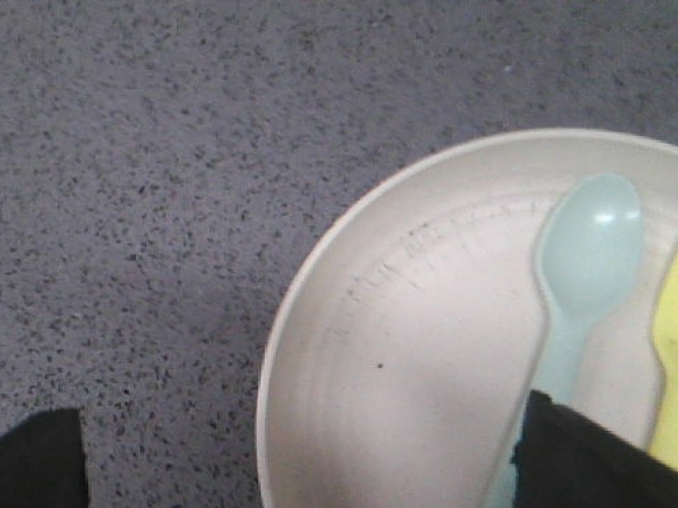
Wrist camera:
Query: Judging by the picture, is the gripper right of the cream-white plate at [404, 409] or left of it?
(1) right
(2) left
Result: 2
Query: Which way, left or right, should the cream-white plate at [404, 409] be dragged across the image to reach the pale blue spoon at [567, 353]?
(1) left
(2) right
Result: 2
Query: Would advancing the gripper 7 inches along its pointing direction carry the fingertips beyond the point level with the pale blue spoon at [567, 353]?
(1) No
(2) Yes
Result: 2
